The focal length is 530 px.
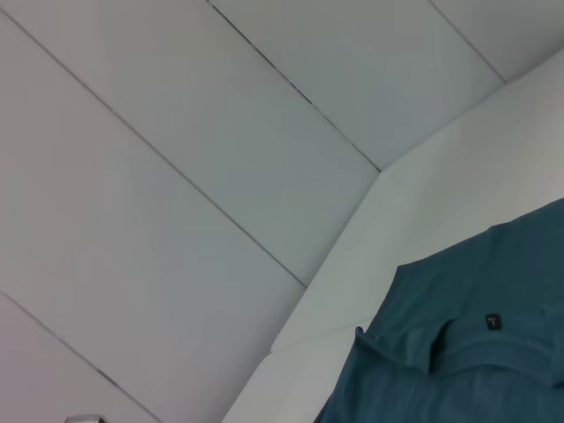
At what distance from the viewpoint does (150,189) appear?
3.660ft

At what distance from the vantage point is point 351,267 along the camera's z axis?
40.08 inches

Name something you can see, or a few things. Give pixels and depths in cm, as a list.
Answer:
- shirt [476, 361]: 49.7 cm

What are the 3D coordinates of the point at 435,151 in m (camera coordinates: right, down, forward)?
(0.317, -0.133, 1.144)

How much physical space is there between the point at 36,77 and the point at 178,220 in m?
0.41

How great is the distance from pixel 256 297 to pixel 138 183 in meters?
0.34

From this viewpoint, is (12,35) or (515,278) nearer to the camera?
(515,278)

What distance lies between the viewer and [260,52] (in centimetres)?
134.7

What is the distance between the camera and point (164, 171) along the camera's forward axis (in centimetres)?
114.2

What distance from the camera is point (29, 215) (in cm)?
100.7

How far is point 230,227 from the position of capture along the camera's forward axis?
1.16m

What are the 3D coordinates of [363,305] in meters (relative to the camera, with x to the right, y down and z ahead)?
(0.118, 0.142, 0.829)

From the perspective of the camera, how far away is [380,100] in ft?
4.14

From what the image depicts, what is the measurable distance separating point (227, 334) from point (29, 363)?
14.08 inches

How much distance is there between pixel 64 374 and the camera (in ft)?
3.09

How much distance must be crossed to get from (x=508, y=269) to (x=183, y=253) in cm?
69.3

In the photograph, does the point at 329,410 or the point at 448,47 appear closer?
the point at 329,410

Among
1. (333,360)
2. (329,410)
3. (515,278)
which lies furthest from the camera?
(333,360)
